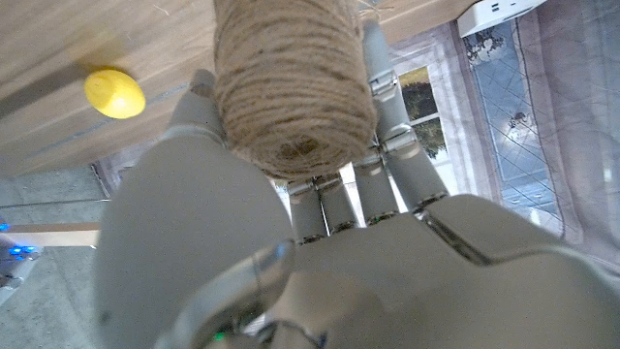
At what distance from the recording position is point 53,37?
21.4 cm

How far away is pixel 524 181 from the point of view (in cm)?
57.0

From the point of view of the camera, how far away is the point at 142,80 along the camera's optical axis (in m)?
0.348

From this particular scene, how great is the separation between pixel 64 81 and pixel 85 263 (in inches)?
30.66

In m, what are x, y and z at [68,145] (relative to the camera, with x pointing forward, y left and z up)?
(0.533, 0.586, 0.077)

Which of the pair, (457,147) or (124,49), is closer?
(124,49)

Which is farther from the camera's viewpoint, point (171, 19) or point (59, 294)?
point (59, 294)

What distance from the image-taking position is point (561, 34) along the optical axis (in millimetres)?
513

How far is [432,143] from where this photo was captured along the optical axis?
1.957 feet

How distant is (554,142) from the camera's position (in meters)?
0.556

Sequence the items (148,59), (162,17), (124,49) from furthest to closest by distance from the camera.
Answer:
(148,59) → (124,49) → (162,17)

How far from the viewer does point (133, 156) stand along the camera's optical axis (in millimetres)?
778

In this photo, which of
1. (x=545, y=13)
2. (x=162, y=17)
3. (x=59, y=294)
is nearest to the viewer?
(x=162, y=17)

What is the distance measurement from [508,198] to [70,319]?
53.80 inches

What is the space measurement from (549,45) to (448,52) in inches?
8.78

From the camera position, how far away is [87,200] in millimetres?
818

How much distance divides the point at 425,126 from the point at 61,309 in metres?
1.225

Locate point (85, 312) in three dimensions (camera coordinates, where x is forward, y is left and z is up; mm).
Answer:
(741, 754, -419)

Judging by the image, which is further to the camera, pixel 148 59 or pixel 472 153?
pixel 472 153

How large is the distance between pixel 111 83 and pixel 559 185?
96.1 cm

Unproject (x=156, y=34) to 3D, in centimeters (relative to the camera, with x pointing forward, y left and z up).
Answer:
(25.6, 17.7, 15.9)

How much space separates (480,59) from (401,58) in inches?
7.77

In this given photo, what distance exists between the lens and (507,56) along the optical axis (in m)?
0.552
